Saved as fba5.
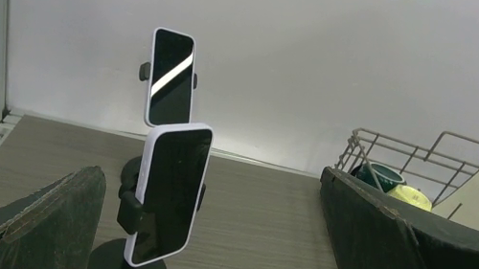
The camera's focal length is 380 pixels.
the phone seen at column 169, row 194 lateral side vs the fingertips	left
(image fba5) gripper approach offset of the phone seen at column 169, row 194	10.1 centimeters
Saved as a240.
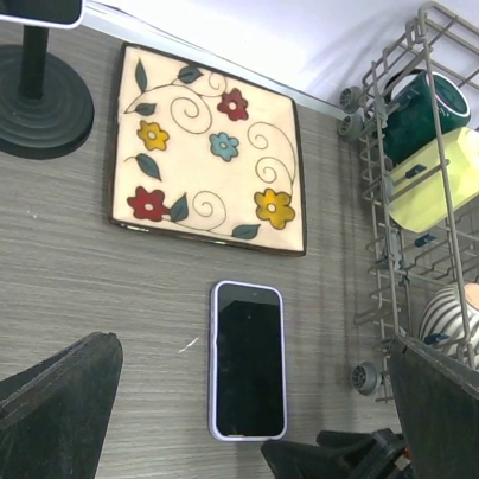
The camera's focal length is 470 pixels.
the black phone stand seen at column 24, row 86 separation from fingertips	37.1 centimeters
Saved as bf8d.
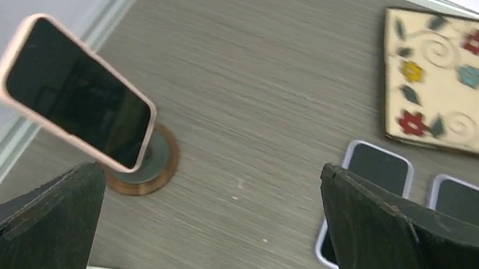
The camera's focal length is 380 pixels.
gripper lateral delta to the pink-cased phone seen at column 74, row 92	left: 11.0 centimeters
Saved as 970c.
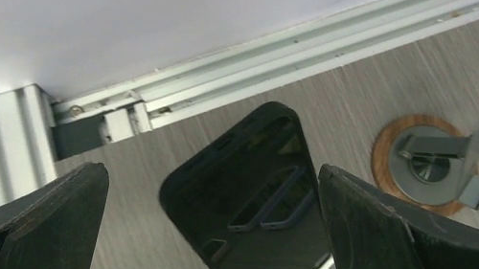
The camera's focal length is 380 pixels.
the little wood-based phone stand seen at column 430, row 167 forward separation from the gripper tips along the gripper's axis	9.7 centimeters
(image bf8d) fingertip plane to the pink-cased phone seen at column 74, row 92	13.0 centimeters
